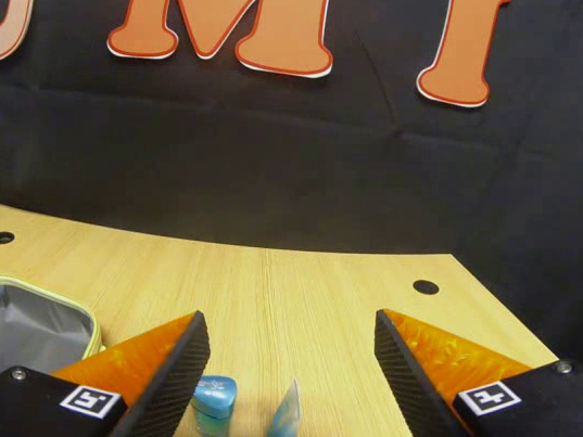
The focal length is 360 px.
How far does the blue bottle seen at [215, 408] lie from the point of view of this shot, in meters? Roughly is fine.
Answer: 0.22 m
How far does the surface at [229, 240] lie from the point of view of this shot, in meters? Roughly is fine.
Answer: 0.63 m
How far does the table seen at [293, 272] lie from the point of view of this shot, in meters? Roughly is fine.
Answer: 0.59 m
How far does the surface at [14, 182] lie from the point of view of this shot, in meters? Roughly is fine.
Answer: 0.53 m
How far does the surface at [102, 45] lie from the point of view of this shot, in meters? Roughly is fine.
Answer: 0.40 m
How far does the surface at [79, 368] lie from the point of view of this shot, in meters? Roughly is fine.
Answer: 0.09 m
